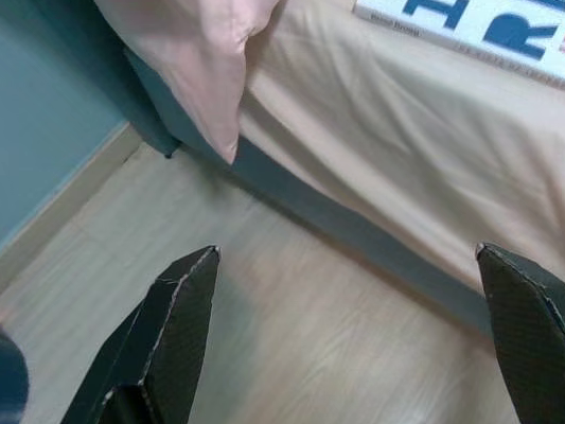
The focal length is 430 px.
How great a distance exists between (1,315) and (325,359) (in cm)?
56.6

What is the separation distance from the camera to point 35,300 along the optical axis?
0.77 metres

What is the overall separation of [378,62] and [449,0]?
0.06 meters

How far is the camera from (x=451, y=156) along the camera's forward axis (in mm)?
294

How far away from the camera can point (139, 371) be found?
0.229 ft

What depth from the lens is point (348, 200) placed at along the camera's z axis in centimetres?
40.7

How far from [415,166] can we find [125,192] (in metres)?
0.64

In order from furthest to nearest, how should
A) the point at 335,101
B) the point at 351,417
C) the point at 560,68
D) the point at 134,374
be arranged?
the point at 351,417 → the point at 335,101 → the point at 560,68 → the point at 134,374

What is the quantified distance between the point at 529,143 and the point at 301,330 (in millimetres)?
497

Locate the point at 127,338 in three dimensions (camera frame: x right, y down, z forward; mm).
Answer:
(-27, 22, 76)

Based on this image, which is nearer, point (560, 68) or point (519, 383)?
point (519, 383)

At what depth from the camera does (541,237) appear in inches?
11.34

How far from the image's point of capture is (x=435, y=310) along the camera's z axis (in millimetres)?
655

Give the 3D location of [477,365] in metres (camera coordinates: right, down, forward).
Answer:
(0.281, 0.220, 0.617)

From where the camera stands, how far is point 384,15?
0.29 meters

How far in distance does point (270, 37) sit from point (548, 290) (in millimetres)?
296

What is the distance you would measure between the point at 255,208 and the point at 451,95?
53.2 cm

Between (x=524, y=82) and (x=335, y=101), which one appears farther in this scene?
(x=335, y=101)

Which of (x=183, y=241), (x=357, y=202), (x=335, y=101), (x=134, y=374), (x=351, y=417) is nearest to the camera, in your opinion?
(x=134, y=374)

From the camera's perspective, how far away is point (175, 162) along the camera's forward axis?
831 mm

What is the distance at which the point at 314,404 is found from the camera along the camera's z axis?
0.63 m

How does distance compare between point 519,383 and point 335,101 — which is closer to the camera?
point 519,383

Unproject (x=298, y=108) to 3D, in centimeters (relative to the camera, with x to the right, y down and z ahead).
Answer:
(1.4, -8.7, 36.2)
